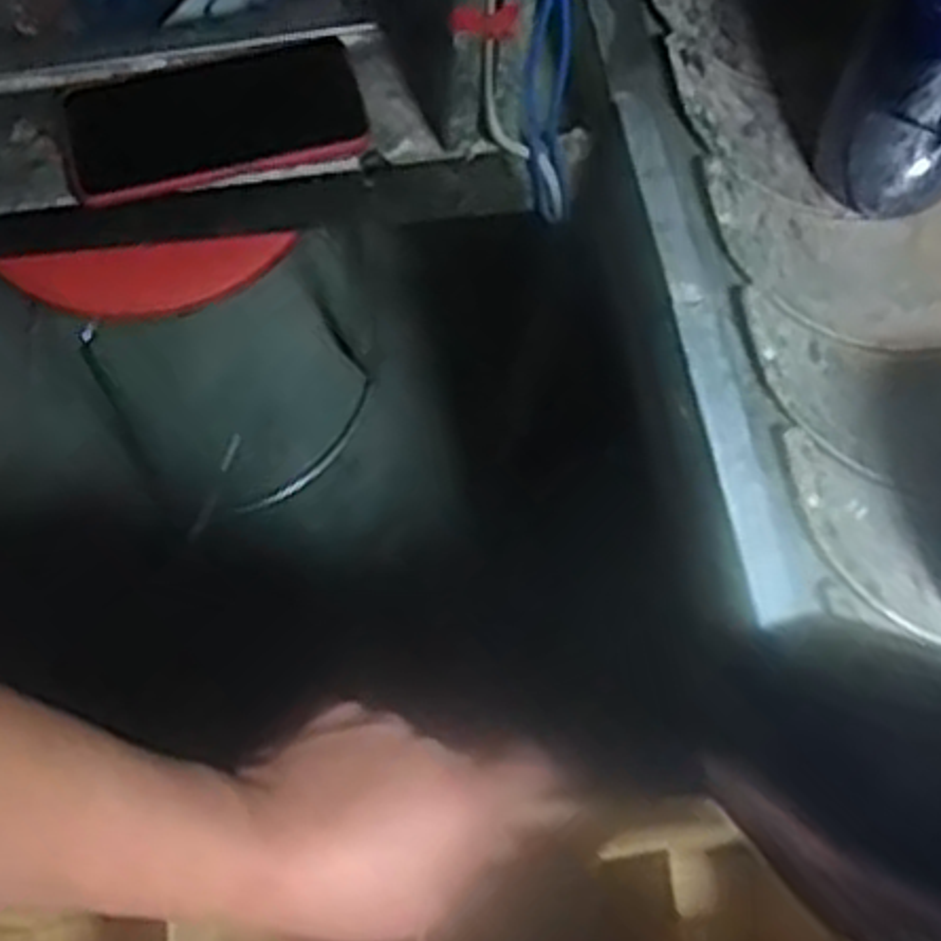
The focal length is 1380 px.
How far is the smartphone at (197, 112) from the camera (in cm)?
78.3
